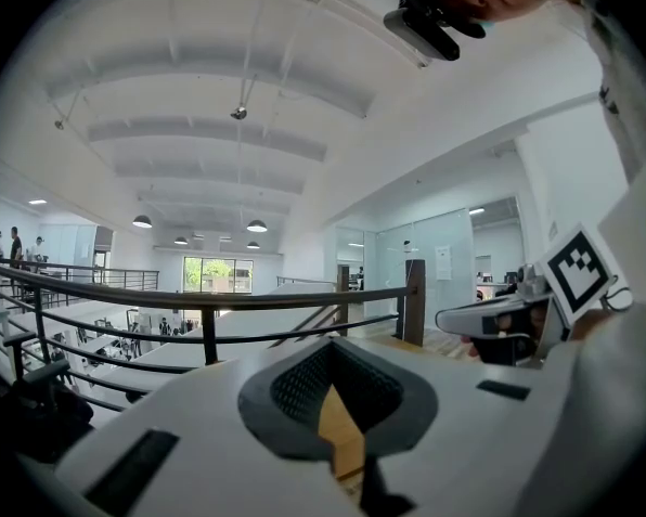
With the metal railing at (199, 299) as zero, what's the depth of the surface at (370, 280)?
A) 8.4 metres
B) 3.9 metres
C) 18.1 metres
B
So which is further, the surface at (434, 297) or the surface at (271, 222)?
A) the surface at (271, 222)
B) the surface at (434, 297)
A
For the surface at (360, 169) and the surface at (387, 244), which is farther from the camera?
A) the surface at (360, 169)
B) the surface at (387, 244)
B
